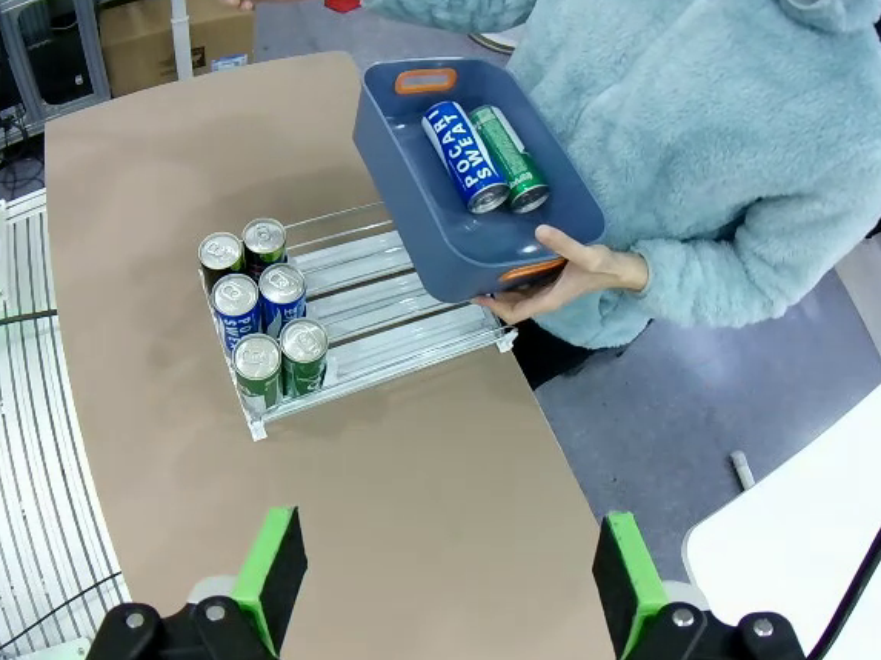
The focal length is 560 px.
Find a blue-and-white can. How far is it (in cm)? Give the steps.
Position in the image: (282, 282)
Endpoints: (263, 300), (305, 300)
Size in pixels = 305 - 263 = 42 px
True size ≈ 4.6 cm
Depth = focal length × true size / size in pixels = 560 × 4.6 / 42 = 61.3 cm
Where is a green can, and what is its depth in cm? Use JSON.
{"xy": [528, 186], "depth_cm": 57.2}
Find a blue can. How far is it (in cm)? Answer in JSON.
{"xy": [483, 190], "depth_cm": 56.2}
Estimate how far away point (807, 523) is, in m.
0.818
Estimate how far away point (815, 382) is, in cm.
218.3
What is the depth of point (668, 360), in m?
1.988
